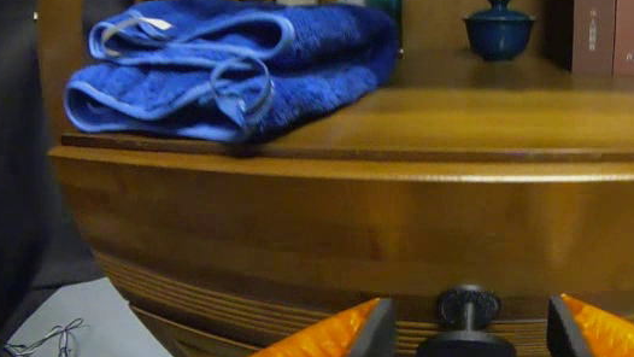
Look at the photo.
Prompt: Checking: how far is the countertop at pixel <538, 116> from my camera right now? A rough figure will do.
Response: It's roughly 6 in from the lens.

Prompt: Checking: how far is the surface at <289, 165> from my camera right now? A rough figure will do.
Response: It's roughly 6 in from the lens.

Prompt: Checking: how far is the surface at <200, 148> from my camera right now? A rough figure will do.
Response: It's roughly 7 in from the lens.

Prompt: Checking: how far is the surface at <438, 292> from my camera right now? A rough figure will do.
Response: It's roughly 6 in from the lens.

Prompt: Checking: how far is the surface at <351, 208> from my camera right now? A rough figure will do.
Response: It's roughly 6 in from the lens.

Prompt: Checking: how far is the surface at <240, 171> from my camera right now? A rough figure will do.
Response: It's roughly 6 in from the lens.

